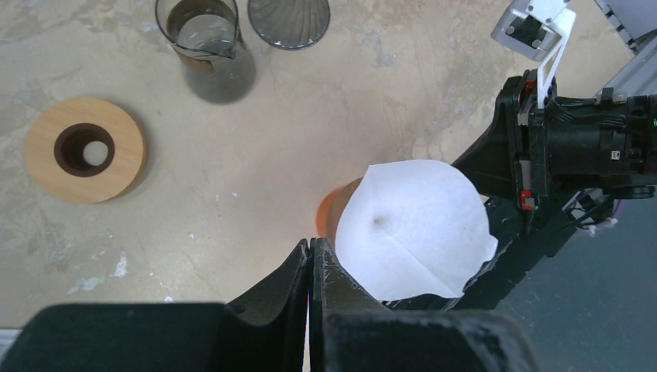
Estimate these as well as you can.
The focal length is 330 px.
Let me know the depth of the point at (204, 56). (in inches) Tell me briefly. Relative to the camera, the point at (204, 56) sits at a depth of 12.2 in.
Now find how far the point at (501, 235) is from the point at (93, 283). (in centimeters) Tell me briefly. The point at (93, 283) and the point at (501, 235) are 52.7 cm apart.
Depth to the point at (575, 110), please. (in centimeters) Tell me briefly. In this image, the depth of the point at (575, 110) is roughly 24.6 cm.
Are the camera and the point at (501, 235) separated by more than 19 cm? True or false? True.
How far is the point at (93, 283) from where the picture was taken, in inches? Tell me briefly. From the lens, the point at (93, 283) is about 15.1 in away.
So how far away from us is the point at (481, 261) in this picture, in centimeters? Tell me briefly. The point at (481, 261) lies at roughly 23.4 cm from the camera.
